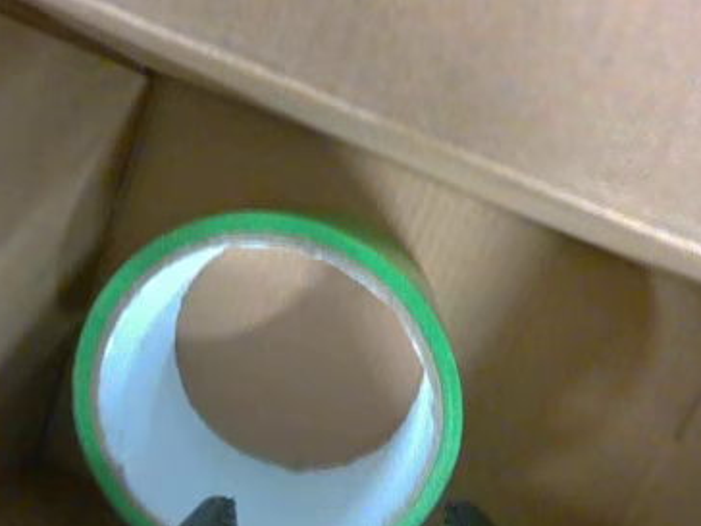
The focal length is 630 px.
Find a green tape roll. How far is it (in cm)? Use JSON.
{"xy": [332, 519], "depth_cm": 16.6}
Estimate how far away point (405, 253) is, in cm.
18.3
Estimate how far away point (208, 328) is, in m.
0.194
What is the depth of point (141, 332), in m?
0.164
